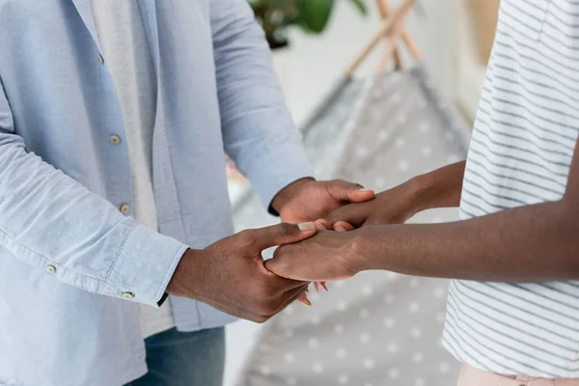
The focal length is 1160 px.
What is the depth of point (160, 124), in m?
1.535
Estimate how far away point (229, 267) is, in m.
1.431
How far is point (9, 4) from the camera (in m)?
1.379
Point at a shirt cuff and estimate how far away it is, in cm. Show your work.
Pixel: (144, 266)
Opposite edges: (119, 297), (167, 236)
Span in the image = sqrt((167 - 119)^2 + (297 - 236)^2) = 78 px
Actual span: about 9.5 cm
Depth = focal length * actual span / span in the image = 1160 * 9.5 / 78 = 141.3 cm
